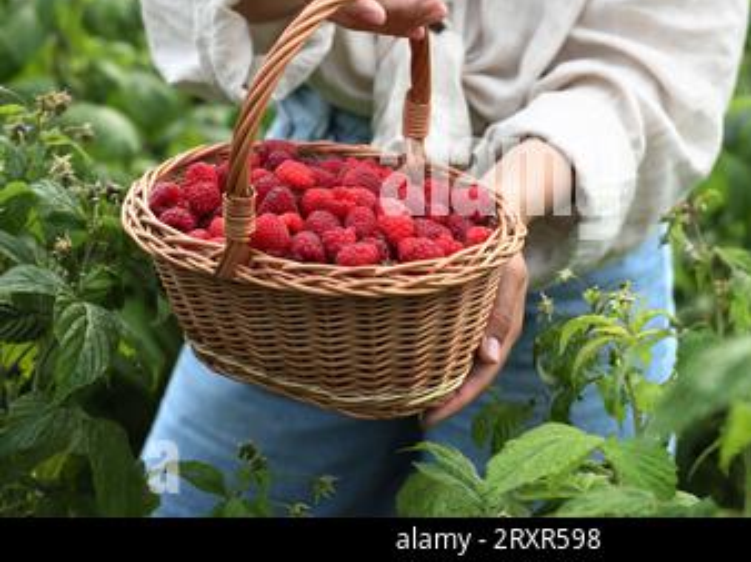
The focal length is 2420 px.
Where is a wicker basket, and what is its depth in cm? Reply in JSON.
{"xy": [323, 303], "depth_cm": 158.4}
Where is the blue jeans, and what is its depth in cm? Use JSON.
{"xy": [347, 440], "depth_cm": 199.6}
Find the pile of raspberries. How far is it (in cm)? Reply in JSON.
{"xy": [332, 207], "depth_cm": 165.9}
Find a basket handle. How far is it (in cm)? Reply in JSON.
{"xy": [269, 83], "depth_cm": 154.4}
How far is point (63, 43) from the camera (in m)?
2.657
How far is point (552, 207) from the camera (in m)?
1.810
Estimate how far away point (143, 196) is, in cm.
167.5
